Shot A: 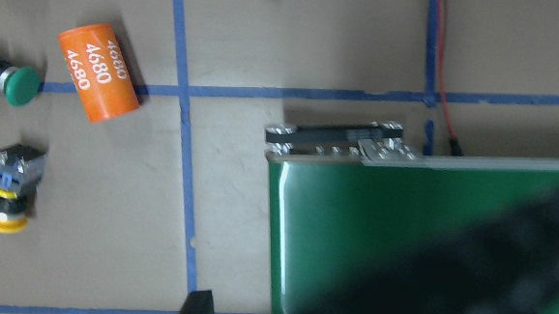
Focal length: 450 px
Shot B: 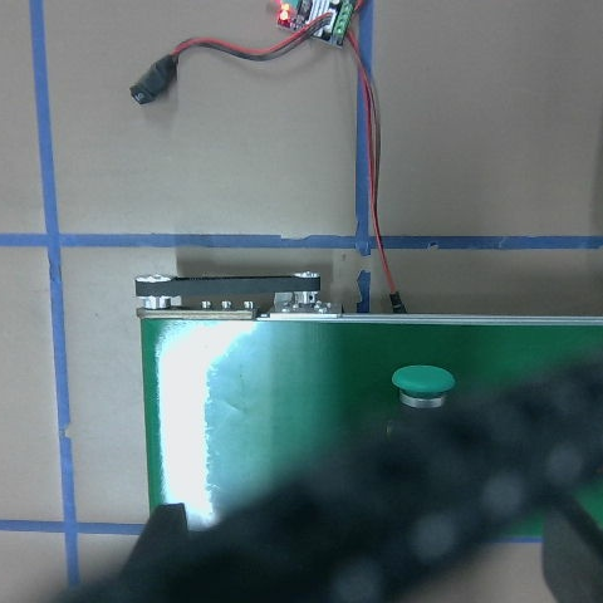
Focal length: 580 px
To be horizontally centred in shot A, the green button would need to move right.
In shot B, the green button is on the right.
